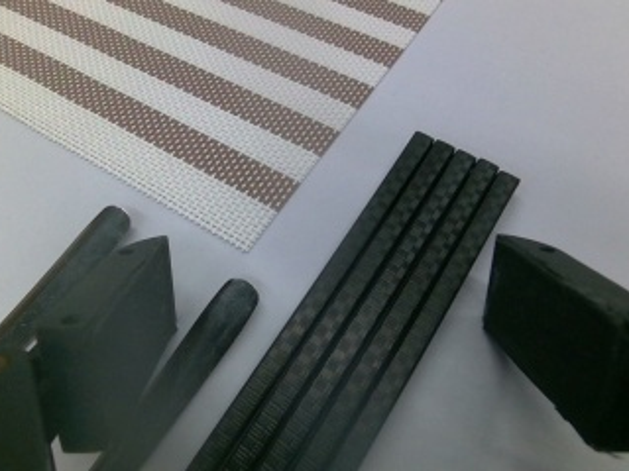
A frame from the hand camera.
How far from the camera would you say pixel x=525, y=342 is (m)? 0.078 m
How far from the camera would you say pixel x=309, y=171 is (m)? 0.123 m
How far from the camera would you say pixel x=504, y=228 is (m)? 0.117 m
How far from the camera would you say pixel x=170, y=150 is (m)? 0.125 m
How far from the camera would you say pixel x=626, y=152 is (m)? 0.132 m
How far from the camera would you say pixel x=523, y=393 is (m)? 0.097 m
